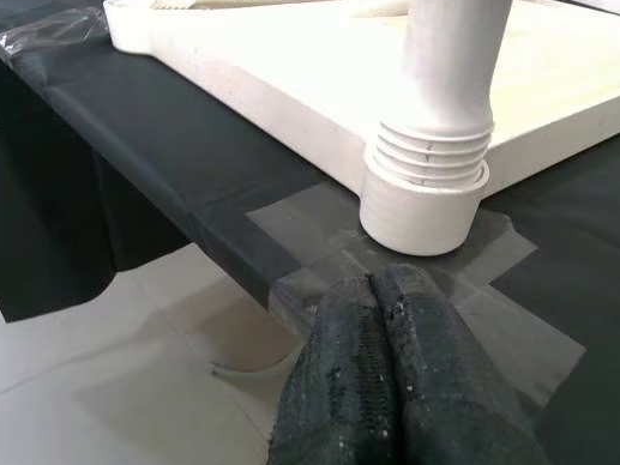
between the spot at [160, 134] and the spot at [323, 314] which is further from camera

The spot at [160, 134].

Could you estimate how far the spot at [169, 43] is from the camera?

36.6 cm.

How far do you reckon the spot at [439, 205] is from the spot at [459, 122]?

3.4 cm.

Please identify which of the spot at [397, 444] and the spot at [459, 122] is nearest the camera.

The spot at [397, 444].

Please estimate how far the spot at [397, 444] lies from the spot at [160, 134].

27.0 cm.

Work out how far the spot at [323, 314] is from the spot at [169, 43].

34.1 cm.

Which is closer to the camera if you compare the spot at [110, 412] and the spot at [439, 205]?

The spot at [439, 205].

